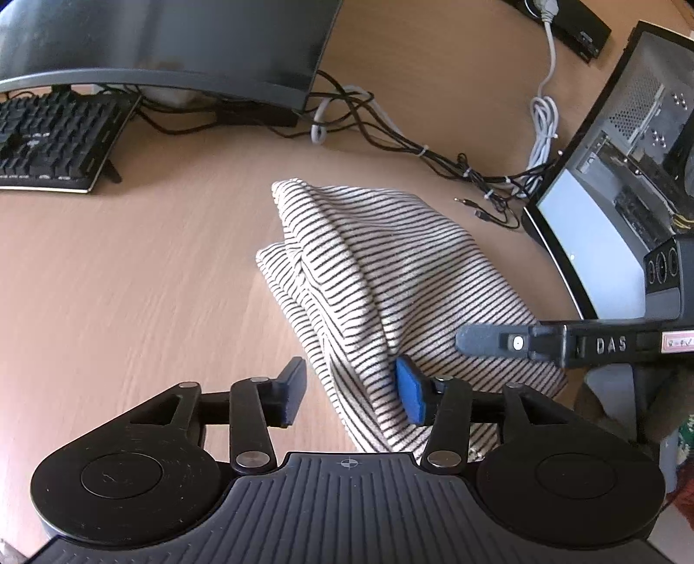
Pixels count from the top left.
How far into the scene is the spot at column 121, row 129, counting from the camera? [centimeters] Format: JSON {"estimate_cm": 22.7}
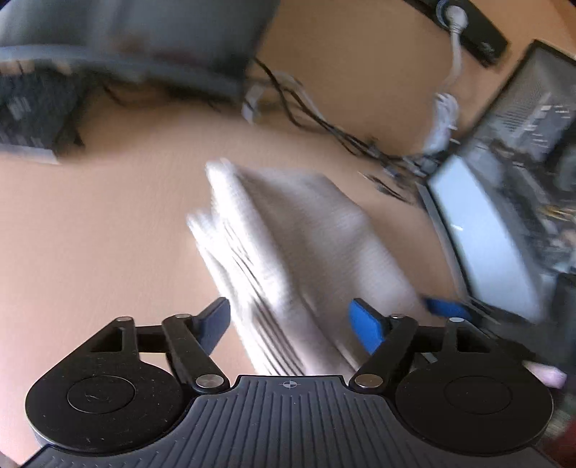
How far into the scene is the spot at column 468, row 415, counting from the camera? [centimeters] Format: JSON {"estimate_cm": 4.2}
